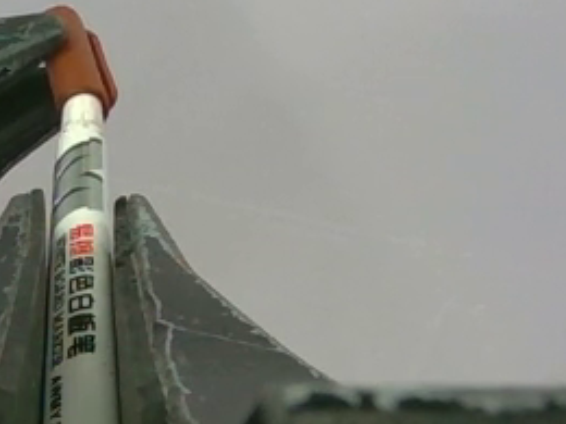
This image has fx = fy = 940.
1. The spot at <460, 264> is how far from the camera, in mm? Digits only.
772
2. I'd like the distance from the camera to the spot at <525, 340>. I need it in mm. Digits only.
771
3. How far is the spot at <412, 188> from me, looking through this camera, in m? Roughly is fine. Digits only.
0.77
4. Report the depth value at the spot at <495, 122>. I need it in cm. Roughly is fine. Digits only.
74
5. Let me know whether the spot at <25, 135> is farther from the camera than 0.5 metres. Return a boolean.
False
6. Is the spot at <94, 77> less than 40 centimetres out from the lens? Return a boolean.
True
